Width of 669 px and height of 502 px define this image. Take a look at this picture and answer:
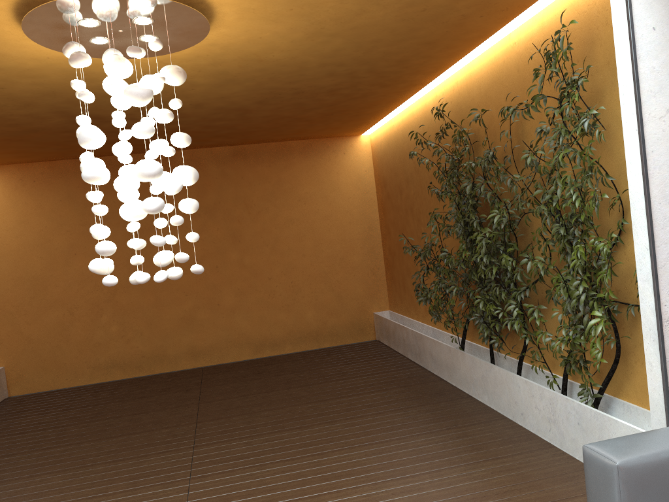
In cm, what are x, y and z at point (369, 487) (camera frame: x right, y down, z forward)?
(22, 151, 369)

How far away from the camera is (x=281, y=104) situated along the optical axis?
5.92 meters

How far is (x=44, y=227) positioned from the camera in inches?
300

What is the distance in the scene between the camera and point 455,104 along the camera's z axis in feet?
18.1

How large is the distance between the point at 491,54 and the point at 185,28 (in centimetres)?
255

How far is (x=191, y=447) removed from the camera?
481cm

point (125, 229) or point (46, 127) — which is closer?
point (46, 127)

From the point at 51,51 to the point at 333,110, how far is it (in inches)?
132

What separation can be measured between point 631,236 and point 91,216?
662 centimetres

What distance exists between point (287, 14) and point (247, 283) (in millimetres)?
5078

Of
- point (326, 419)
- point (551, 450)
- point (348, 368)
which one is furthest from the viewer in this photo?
point (348, 368)

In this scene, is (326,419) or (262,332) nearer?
(326,419)

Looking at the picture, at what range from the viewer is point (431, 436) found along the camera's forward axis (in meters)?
4.44

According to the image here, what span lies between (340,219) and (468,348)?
3196mm

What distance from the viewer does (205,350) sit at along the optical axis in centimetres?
805

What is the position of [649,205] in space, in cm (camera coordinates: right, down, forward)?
(156, -22, 287)

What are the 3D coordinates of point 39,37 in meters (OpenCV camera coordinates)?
(-1.66, -1.20, 3.26)

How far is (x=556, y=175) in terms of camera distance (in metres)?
4.04

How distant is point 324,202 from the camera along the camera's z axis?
835 cm

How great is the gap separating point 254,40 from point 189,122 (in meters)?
2.56

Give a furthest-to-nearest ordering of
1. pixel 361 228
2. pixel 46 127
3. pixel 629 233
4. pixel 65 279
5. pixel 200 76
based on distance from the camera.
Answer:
pixel 361 228 → pixel 65 279 → pixel 46 127 → pixel 200 76 → pixel 629 233

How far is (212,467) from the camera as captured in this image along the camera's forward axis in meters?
4.33
